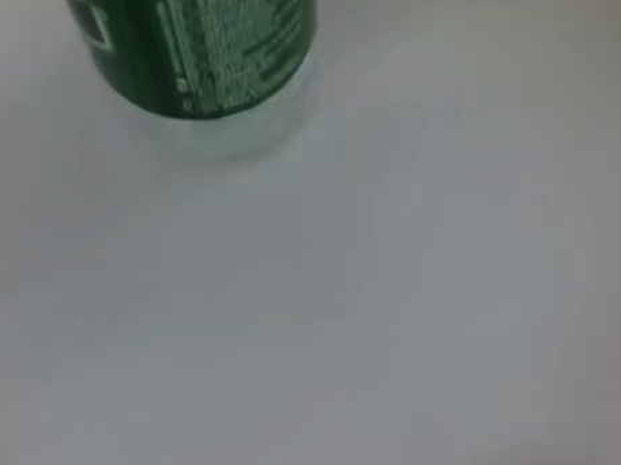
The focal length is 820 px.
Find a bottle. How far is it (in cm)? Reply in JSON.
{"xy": [199, 31], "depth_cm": 16.9}
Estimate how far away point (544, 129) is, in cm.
22.6
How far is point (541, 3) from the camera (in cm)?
23.9
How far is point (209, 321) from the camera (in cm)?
21.4
